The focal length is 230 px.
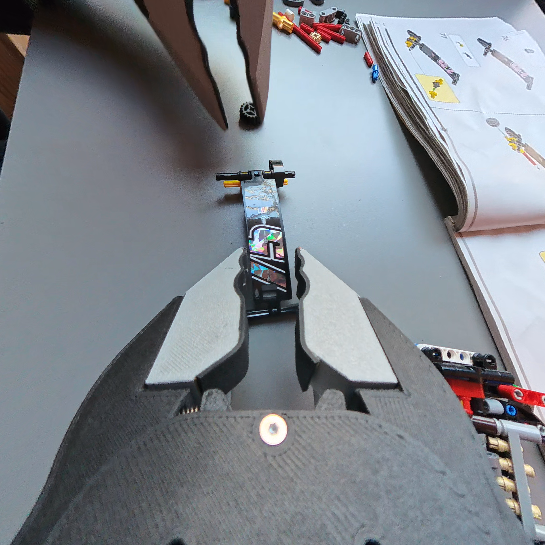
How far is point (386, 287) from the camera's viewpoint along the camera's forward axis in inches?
6.49

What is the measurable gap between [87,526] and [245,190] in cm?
15.6

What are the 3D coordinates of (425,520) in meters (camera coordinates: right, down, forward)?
(0.026, 0.042, 0.038)

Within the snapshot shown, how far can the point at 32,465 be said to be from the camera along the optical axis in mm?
116

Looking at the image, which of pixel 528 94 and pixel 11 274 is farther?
pixel 528 94

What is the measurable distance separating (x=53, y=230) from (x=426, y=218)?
0.27 meters

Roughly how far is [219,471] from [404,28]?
38.9 centimetres

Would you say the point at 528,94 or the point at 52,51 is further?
the point at 528,94

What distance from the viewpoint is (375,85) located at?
0.738 ft

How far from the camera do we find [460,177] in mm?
169

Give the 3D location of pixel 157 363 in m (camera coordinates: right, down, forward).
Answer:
(-0.034, 0.027, 0.068)

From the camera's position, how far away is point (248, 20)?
0.419ft

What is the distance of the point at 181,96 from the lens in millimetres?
197

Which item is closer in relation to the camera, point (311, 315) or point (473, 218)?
point (311, 315)

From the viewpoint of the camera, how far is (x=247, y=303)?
14.9 cm

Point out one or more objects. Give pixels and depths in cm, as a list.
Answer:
- long black panel (266, 236): 14.6 cm

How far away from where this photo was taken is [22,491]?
11.3 cm

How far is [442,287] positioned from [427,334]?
3.9 cm
